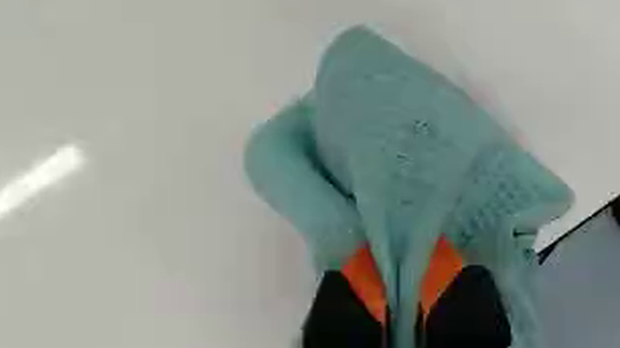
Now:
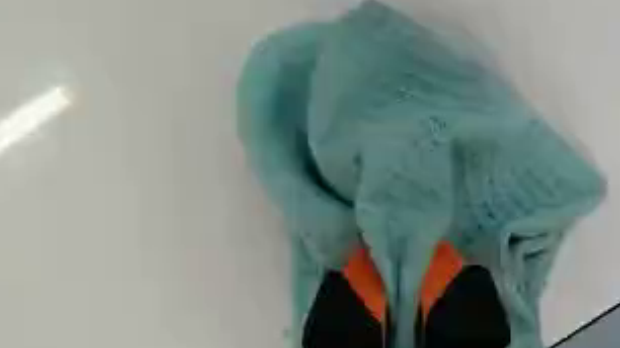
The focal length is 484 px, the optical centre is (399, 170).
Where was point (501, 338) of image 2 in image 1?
on the gripper
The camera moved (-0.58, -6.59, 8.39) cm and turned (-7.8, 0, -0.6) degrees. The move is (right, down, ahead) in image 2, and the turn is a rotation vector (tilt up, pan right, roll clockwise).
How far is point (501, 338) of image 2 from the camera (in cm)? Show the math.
Same point in image 1: it moves with the camera, so can't triangulate
Depth by eye ≈ 13.6 cm
